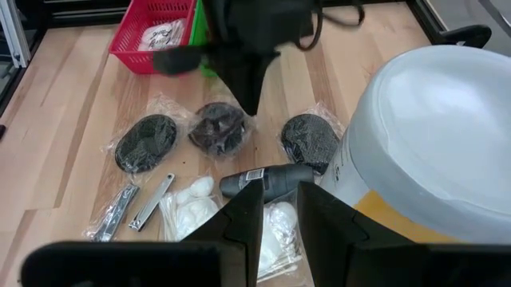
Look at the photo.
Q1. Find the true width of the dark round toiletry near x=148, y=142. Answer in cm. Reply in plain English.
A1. About 9.6 centimeters, judging by the image.

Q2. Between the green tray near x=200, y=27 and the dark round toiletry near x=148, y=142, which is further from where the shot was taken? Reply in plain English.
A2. Probably the green tray.

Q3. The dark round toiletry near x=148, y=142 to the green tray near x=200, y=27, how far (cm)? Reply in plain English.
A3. Roughly 21.5 centimeters in a straight line.

